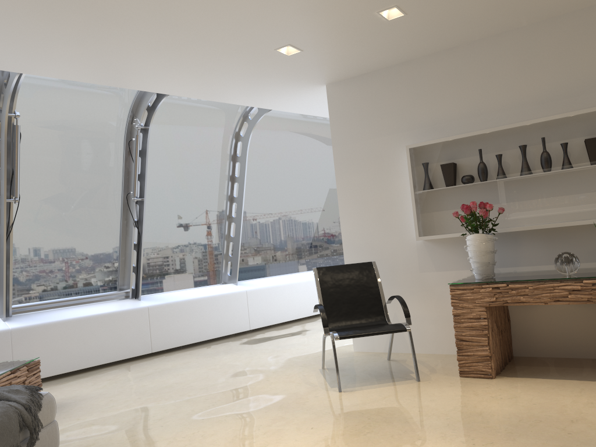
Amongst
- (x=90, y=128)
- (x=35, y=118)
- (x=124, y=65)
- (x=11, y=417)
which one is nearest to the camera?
(x=11, y=417)

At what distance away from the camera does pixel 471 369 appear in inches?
161

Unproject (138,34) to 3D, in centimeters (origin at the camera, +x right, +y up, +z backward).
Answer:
(-121, 144, -393)

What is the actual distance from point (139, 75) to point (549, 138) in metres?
3.67

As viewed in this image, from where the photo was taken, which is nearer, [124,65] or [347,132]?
[124,65]

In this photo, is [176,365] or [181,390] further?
[176,365]

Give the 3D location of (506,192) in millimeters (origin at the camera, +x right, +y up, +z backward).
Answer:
(1811, 270, -4480)

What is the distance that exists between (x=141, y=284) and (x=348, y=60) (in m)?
3.75

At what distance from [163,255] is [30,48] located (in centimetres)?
353

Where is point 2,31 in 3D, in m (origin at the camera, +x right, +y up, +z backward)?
(-2.10, 1.36, -3.66)

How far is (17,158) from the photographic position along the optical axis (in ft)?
17.4

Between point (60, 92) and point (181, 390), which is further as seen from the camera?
point (60, 92)

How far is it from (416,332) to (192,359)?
2578mm

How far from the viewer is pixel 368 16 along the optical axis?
4.02 m

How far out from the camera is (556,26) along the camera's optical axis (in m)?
4.40

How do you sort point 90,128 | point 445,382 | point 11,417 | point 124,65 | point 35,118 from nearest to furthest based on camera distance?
point 11,417 < point 445,382 < point 124,65 < point 35,118 < point 90,128

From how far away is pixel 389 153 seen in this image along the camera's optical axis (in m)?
5.25

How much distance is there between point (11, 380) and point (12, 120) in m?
2.65

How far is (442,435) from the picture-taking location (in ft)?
9.78

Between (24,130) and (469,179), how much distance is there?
182 inches

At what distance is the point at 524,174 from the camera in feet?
14.4

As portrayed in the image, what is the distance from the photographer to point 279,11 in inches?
150

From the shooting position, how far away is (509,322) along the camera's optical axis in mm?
4606
